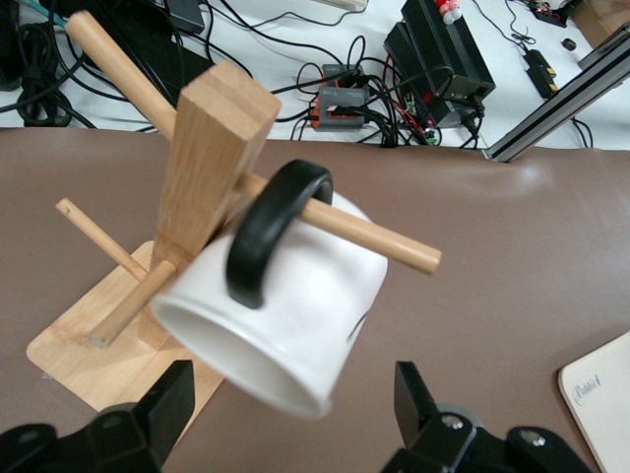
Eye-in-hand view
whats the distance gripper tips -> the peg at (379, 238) approx. 76 millimeters
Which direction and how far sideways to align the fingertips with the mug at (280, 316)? 5 millimeters to the left
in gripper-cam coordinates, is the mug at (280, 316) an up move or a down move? up
